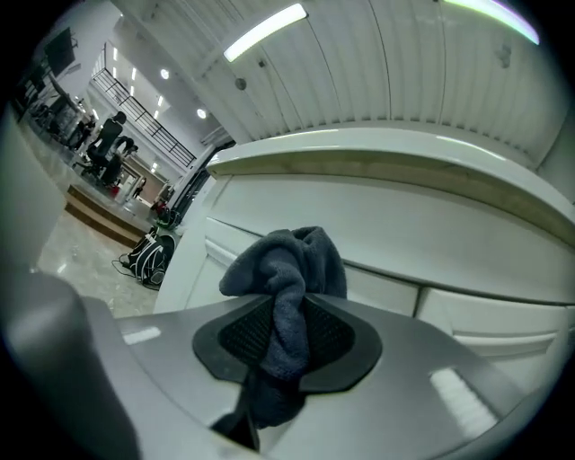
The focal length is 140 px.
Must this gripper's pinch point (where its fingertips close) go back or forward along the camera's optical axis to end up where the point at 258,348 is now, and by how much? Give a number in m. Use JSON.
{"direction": "back", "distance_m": 0.034}

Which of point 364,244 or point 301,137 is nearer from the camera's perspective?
point 364,244

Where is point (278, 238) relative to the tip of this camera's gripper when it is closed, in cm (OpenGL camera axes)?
(-0.3, 4.4, -0.3)

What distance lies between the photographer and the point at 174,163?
3956 mm

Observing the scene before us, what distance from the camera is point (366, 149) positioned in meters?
0.100

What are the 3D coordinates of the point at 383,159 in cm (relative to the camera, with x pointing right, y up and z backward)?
(8.1, 5.9, -9.7)

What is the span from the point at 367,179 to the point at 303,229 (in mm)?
82

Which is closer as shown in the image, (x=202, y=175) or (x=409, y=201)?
(x=409, y=201)

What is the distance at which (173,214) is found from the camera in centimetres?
217.8

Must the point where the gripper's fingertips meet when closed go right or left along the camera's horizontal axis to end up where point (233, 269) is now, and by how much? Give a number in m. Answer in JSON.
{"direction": "left", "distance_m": 0.042}

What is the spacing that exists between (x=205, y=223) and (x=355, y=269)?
0.699 ft

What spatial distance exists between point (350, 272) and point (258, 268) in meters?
0.074

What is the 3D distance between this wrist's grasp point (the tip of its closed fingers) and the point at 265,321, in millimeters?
29

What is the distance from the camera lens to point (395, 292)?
0.253 ft

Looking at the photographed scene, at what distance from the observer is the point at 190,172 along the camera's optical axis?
405.9 centimetres

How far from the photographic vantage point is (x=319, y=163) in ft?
0.433

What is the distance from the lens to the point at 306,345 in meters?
0.083

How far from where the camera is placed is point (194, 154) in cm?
436.3

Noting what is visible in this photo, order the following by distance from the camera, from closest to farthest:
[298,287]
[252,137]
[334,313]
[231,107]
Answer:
[334,313] → [298,287] → [231,107] → [252,137]

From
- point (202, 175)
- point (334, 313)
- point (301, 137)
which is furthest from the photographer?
point (202, 175)

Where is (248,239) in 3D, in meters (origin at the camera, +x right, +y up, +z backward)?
(-0.047, -0.014, -0.146)

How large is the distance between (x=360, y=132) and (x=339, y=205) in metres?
0.081

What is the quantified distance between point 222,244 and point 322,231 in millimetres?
123

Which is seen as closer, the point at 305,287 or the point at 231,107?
the point at 305,287

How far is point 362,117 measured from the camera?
1.471 metres

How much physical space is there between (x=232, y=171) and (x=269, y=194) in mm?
101

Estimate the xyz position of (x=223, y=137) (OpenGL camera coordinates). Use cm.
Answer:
(-240.8, 323.5, -400.7)
